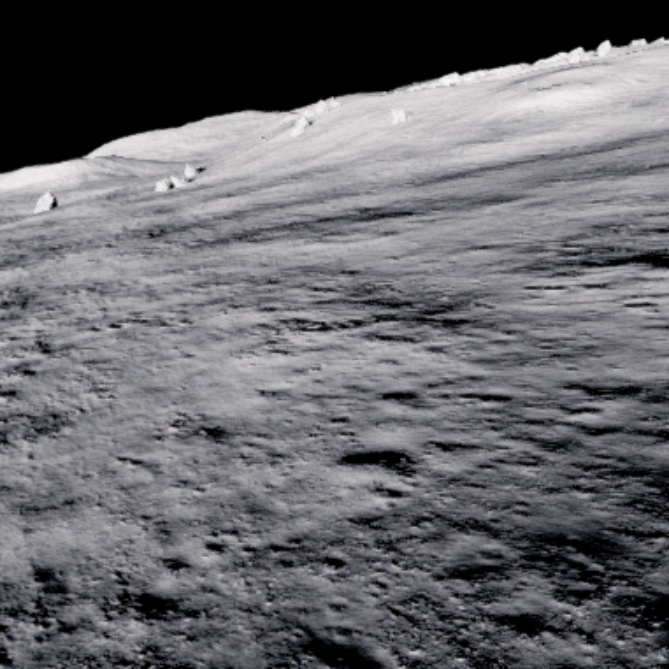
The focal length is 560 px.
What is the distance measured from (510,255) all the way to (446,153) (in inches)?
1950

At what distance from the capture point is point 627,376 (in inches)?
565

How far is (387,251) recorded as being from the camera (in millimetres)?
31525

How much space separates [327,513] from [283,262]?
23990mm

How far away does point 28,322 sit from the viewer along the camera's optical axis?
2938 cm

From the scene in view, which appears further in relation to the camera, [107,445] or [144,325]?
[144,325]

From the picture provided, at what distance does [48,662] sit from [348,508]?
18.8ft

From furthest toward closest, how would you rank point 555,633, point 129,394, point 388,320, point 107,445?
point 388,320 > point 129,394 > point 107,445 > point 555,633

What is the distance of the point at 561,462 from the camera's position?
11.3 meters

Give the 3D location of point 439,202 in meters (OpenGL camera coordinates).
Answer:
(7.53, 9.76, -44.07)

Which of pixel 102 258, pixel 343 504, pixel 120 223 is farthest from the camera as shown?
pixel 120 223

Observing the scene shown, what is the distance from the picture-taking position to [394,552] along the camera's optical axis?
939cm

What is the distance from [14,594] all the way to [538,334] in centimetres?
1520

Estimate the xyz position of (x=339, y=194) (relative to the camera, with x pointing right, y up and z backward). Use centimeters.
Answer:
(16, 1463, -6026)

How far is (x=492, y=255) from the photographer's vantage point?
27395mm

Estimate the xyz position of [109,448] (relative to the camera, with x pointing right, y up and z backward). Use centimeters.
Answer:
(-615, -312, -1449)

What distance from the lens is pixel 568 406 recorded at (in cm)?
1339

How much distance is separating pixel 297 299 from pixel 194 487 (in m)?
14.3

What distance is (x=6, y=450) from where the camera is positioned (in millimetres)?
15138

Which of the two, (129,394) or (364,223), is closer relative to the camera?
(129,394)

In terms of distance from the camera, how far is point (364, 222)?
137 feet

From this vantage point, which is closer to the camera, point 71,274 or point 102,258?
point 71,274

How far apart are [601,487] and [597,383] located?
447 centimetres
